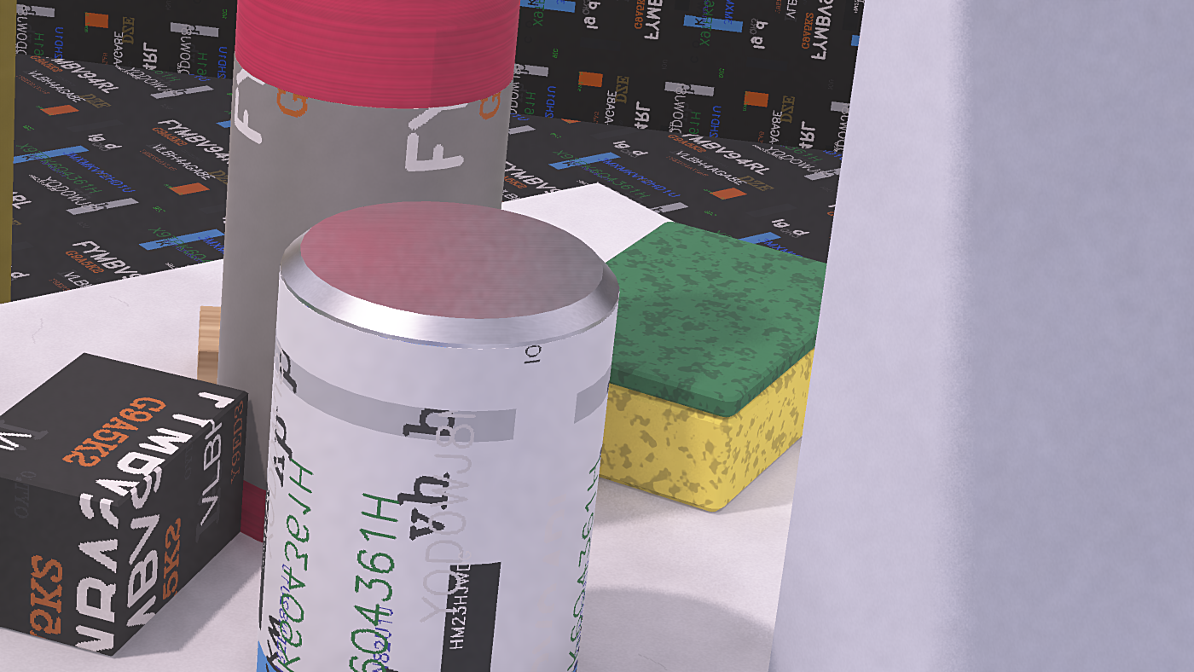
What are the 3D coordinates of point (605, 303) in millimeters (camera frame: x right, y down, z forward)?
(2, -7, 612)

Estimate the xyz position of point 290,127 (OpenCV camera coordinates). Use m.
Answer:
(-0.073, -0.050, 0.678)

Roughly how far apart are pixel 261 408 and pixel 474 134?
8.9 centimetres

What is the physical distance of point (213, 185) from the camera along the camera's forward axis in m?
2.970

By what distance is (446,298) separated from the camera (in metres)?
0.598

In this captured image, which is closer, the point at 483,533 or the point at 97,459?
the point at 483,533

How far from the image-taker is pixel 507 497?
0.606 metres

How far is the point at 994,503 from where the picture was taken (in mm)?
575

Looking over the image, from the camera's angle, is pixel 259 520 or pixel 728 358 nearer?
pixel 259 520

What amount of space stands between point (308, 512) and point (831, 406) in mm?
116

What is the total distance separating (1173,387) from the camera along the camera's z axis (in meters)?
0.523

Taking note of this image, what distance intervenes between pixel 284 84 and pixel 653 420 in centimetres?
14.8

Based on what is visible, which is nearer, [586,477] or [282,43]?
[586,477]

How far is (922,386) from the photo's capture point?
23.29 inches

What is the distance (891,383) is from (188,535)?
0.622 feet

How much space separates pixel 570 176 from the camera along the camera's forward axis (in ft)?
10.181

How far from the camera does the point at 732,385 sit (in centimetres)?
75.6
